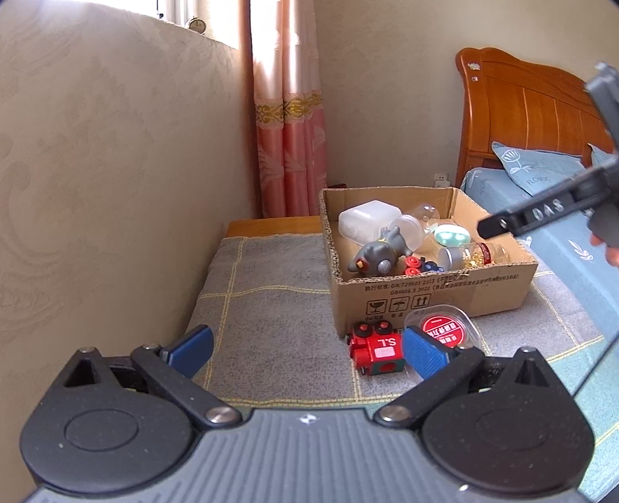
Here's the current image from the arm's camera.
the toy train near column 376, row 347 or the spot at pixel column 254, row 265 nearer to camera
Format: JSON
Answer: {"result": "toy train near column 376, row 347"}
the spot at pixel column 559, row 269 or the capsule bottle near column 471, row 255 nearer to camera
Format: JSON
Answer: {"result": "capsule bottle near column 471, row 255"}
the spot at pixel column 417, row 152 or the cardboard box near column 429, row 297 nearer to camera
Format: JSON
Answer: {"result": "cardboard box near column 429, row 297"}
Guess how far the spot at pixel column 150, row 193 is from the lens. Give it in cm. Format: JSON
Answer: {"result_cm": 27}
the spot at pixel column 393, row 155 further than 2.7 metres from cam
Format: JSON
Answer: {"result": false}
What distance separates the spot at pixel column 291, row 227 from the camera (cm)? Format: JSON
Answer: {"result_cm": 52}
